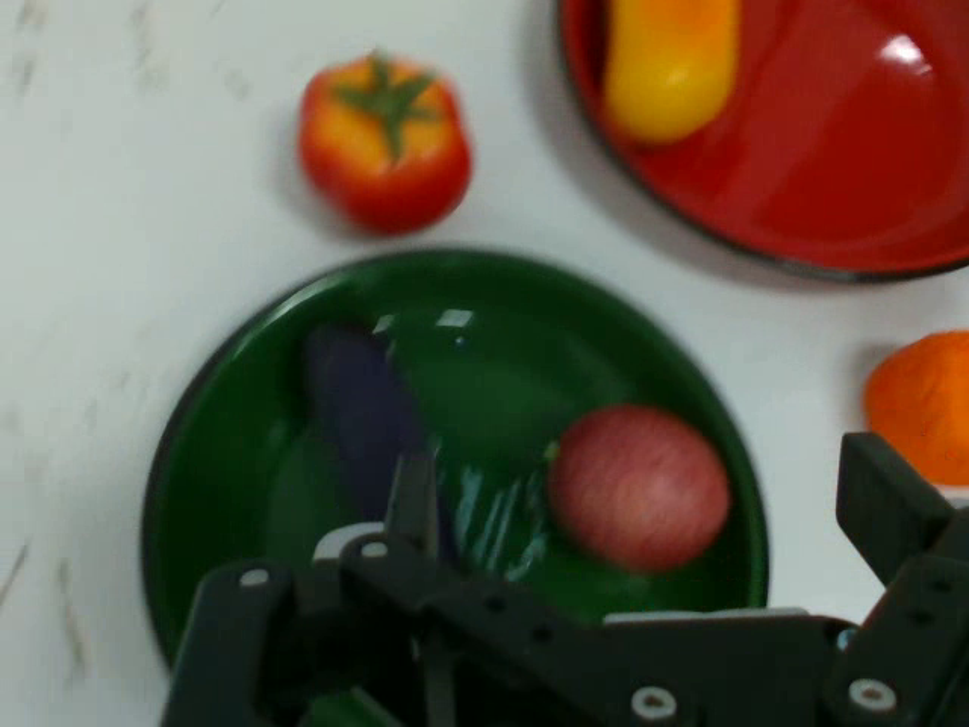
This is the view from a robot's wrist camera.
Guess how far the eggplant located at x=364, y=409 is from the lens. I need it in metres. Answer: ~0.325 metres.
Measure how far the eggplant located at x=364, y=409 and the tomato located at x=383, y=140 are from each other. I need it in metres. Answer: ~0.108 metres.
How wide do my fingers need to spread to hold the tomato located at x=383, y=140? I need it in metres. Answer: ~0.065 metres.
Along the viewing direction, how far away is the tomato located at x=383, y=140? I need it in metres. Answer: ~0.356 metres.
